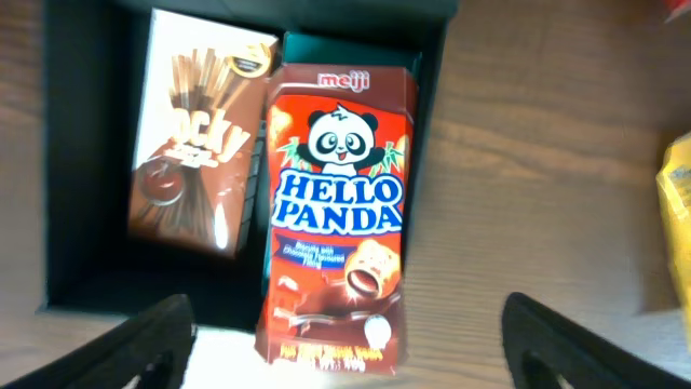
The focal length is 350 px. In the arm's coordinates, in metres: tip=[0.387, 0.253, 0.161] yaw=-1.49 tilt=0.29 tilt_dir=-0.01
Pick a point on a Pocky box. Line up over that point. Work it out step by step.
Pocky box: at (194, 141)
Going straight down, the gripper lands at: (338, 237)
Error right in the image ≈ -0.089 m
Error up in the image ≈ 0.049 m
Image right, in the arm's axes = (cos(yaw), sin(yaw)) = (cos(-1.49), sin(-1.49)) = (0.081, -0.997)
Image up, in the arm's axes = (-sin(yaw), cos(yaw)) = (0.997, 0.081)
Move = error right × image right + error up × image up = -0.089 × (0.081, -0.997) + 0.049 × (0.997, 0.081) = (0.042, 0.093) m
Goal = tip + move = (0.387, 0.253) + (0.042, 0.093) = (0.429, 0.346) m
Length of the move = √(0.042² + 0.093²) = 0.102 m
Lined up already (within 0.02 m)? 0.102 ≥ 0.02, so no
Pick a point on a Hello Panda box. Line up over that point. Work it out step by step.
Hello Panda box: at (340, 205)
Going straight down, the gripper lands at: (338, 237)
Error right in the image ≈ 0.001 m
Error up in the image ≈ 0.017 m
Image right, in the arm's axes = (cos(yaw), sin(yaw)) = (cos(-1.49), sin(-1.49)) = (0.081, -0.997)
Image up, in the arm's axes = (-sin(yaw), cos(yaw)) = (0.997, 0.081)
Move = error right × image right + error up × image up = 0.001 × (0.081, -0.997) + 0.017 × (0.997, 0.081) = (0.017, 0.000) m
Goal = tip + move = (0.387, 0.253) + (0.017, 0.000) = (0.404, 0.253) m
Length of the move = √(0.017² + 0.000²) = 0.017 m
Lined up already (within 0.02 m)? 0.017 < 0.02, so yes
